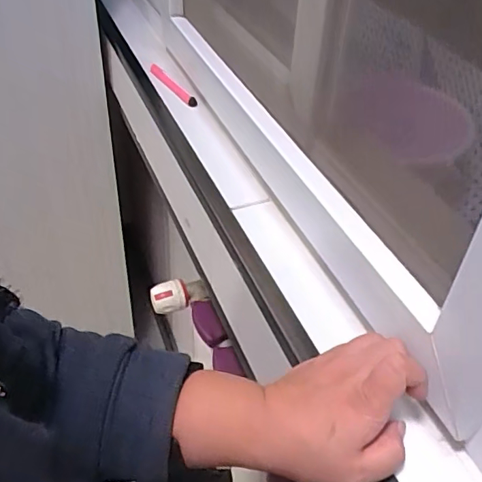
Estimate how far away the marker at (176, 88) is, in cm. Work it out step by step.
Edge pixels: (150, 66), (196, 106)
True size across the line of sight ≈ 8.2 cm
Apparent size = √((196 - 150)² + (106 - 66)²) = 61 px
Focal length ≈ 510 px
Distance from the camera = focal length × true size / apparent size = 510 × 8.2 / 61 = 68.6 cm
